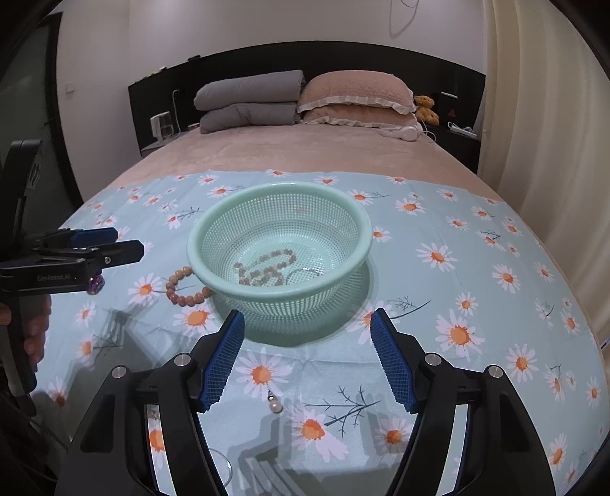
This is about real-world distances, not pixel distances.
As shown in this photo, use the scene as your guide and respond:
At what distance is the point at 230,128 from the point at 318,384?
1.397m

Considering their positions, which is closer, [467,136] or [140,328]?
[140,328]

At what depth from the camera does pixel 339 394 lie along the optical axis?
0.186 meters

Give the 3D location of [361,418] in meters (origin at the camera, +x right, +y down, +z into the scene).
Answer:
(0.052, 0.146, 0.166)

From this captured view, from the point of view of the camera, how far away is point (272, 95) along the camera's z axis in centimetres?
106.2

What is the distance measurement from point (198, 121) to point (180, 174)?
1292mm

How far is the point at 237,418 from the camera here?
0.167m

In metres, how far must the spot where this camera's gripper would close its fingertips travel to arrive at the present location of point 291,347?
0.112

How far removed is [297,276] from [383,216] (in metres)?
0.207

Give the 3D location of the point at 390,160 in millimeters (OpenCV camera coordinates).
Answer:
(269, -292, 656)

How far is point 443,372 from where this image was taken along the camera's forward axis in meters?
0.063

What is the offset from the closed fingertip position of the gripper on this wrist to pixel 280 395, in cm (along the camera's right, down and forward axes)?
(-2.3, 9.4, 5.8)

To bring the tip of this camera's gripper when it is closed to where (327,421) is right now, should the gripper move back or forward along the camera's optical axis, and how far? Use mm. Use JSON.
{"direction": "forward", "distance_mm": 37}

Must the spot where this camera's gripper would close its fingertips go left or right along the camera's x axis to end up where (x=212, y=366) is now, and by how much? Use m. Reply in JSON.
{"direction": "left", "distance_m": 0.034}

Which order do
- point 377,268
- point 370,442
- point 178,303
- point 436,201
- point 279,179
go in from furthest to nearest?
point 279,179 > point 436,201 > point 377,268 > point 178,303 > point 370,442

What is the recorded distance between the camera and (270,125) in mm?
1179

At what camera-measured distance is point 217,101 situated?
1.075 meters

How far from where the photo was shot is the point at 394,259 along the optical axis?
1.030 feet

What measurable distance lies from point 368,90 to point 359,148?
0.597m

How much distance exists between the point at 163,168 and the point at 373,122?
3.526 feet

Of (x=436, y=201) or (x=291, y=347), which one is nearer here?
(x=291, y=347)

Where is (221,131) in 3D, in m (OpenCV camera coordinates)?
(-0.476, -0.710, 1.168)

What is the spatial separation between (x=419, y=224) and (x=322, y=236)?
0.181 meters

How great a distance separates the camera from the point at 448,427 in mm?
42

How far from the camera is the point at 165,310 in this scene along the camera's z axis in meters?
0.253

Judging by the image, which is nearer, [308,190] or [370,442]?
[370,442]

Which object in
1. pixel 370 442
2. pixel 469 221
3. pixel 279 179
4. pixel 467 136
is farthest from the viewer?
pixel 467 136
